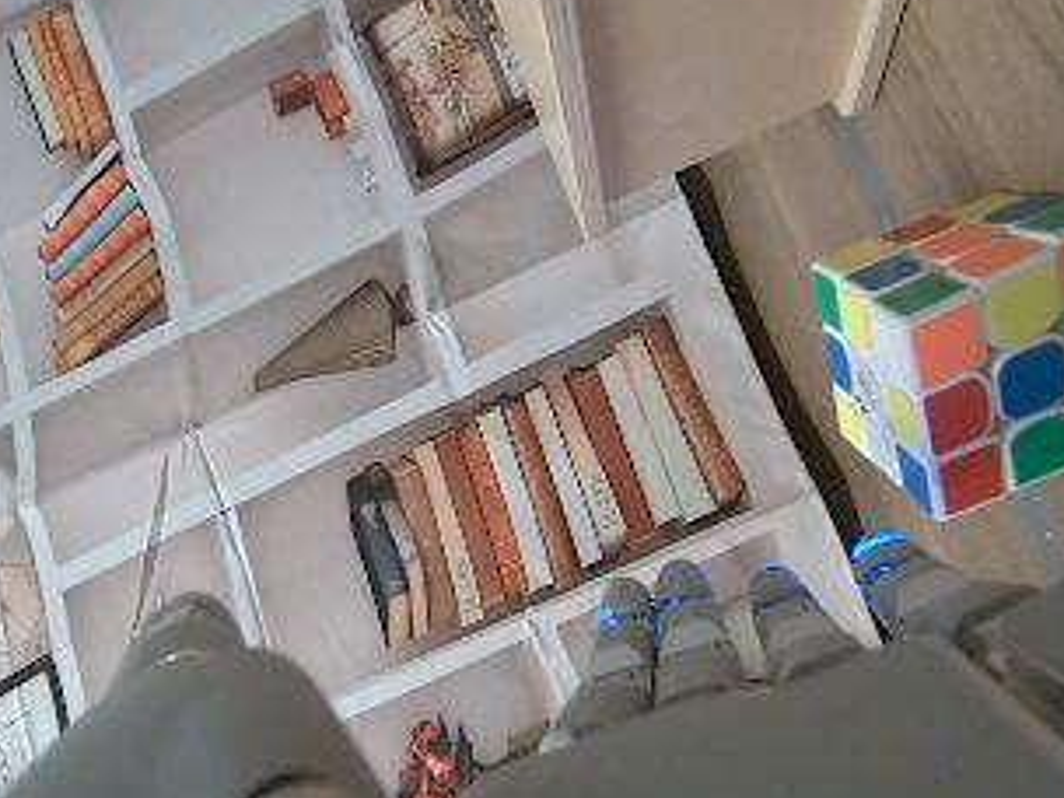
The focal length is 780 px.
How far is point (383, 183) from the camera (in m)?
0.61
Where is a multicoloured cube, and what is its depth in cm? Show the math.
Position in the image: (988, 302)
Edge pixels: (952, 212), (1040, 478)
Size in the image = √((1040 - 952)² + (478 - 212)²) = 280 px
Real size ≈ 7.0 cm
Distance = focal length × real size / size in the image = 780 × 7.0 / 280 = 19.5 cm
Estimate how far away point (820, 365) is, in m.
0.44
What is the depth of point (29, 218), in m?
0.67
